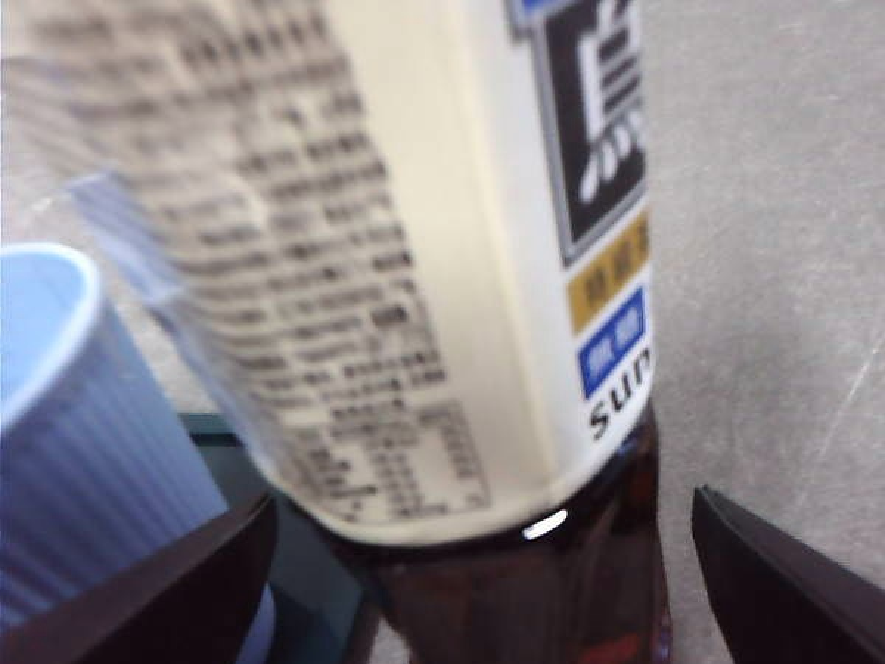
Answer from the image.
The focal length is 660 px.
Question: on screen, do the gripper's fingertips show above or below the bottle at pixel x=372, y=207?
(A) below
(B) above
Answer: A

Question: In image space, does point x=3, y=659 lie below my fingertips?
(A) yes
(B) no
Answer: A

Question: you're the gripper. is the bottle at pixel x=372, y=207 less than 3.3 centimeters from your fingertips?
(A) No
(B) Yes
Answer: A

